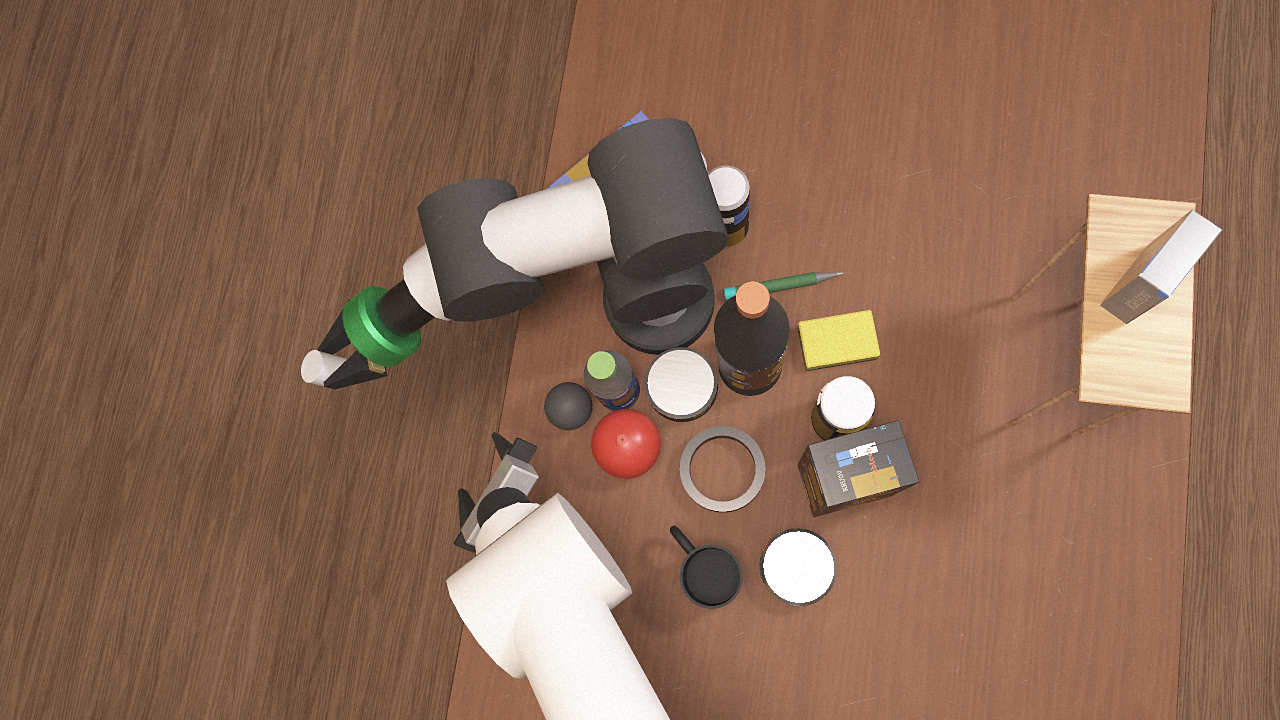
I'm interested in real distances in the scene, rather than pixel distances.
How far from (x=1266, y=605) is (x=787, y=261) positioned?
3.741ft

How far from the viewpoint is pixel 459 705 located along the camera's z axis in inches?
45.01

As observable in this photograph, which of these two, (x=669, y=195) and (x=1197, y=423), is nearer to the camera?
(x=669, y=195)

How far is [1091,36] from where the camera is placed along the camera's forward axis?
123.2 cm

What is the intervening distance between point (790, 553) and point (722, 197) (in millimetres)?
401

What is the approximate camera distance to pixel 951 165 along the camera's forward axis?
121.6cm

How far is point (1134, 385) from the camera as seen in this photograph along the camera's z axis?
865 mm

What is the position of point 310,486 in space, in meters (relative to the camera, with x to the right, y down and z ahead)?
(-0.628, 0.241, 1.903)

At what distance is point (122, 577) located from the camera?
1.903 m

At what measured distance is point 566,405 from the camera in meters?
1.145

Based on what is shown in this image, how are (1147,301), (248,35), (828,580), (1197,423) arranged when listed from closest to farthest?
(1147,301)
(828,580)
(1197,423)
(248,35)

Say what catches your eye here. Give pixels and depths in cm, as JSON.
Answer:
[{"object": "box", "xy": [857, 468], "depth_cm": 96.4}, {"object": "bottle", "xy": [611, 380], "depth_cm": 107.1}]

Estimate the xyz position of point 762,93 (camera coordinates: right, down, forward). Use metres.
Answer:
(0.155, -0.336, 1.260)

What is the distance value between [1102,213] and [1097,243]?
0.029m

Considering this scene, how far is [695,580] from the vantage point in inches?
44.94

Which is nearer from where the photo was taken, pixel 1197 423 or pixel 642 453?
pixel 642 453

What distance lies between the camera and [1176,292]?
878mm

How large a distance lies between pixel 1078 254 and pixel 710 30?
0.532m
